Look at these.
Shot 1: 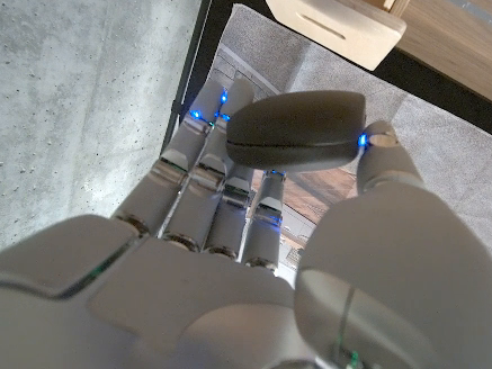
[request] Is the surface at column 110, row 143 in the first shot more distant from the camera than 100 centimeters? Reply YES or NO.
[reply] NO
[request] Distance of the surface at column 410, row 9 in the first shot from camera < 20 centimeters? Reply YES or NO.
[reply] NO
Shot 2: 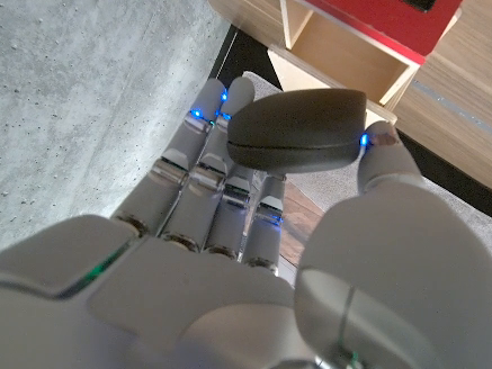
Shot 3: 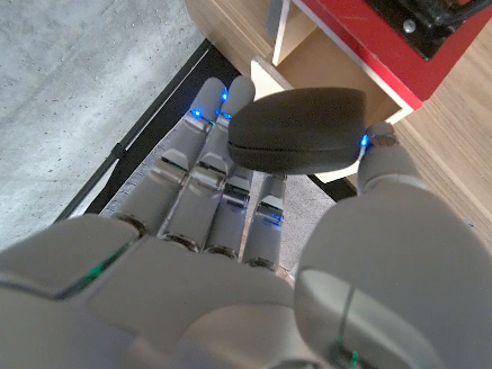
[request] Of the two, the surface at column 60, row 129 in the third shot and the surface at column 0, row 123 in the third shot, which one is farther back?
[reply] surface at column 60, row 129 in the third shot
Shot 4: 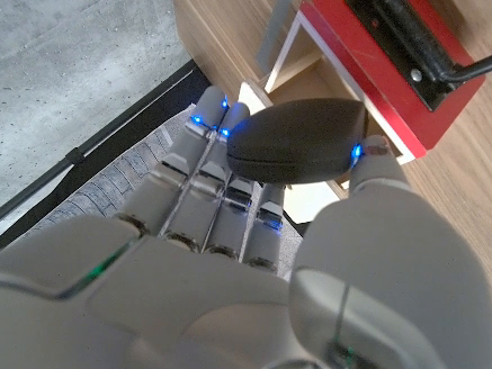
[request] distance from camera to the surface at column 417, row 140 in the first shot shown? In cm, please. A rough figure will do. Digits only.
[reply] 52
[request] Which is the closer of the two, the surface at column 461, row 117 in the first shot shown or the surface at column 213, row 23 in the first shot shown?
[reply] surface at column 461, row 117 in the first shot shown
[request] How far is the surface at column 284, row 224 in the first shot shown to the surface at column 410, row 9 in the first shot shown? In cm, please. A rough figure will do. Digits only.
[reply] 47
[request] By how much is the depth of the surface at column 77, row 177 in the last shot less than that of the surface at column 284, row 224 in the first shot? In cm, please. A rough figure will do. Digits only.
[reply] 11
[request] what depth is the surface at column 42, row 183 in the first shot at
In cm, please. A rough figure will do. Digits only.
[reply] 51
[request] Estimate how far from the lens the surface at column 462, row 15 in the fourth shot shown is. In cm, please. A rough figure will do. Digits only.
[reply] 16
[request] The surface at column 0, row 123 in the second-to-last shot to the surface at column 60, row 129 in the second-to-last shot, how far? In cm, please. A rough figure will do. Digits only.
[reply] 13
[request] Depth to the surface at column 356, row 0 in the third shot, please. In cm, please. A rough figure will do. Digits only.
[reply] 14
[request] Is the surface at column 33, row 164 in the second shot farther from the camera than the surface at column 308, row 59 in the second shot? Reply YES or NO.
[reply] YES
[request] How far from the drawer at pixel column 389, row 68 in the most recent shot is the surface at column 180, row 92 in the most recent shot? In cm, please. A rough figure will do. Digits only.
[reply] 57
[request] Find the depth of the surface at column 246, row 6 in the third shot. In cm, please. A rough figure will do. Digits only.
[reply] 40
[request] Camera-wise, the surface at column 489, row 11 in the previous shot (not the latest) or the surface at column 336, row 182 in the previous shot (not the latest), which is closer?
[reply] surface at column 489, row 11 in the previous shot (not the latest)
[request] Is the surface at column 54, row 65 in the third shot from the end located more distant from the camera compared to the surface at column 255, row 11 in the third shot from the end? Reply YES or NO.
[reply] NO
